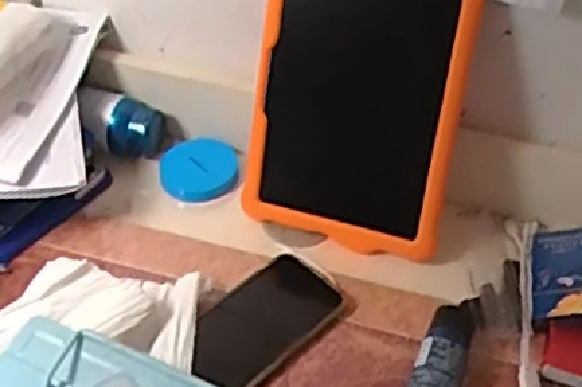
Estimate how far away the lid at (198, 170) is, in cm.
79.3
